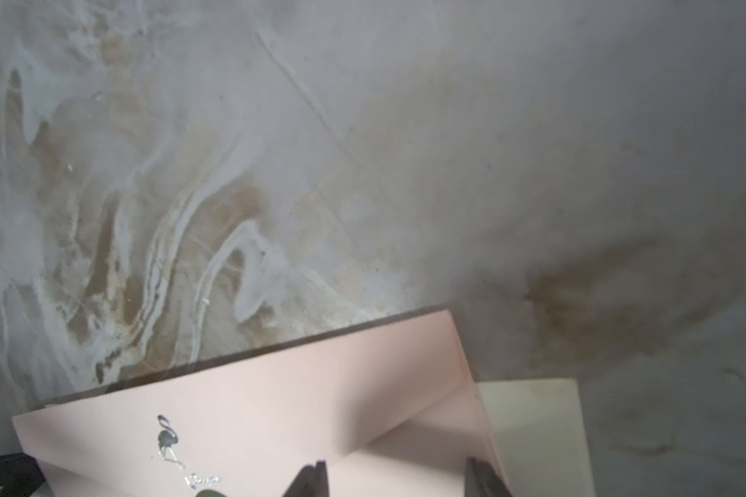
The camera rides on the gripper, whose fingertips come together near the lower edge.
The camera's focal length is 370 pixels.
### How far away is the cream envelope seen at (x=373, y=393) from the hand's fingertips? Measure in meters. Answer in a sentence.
The distance from the fingertips to the cream envelope seen at (x=373, y=393) is 0.021 m.

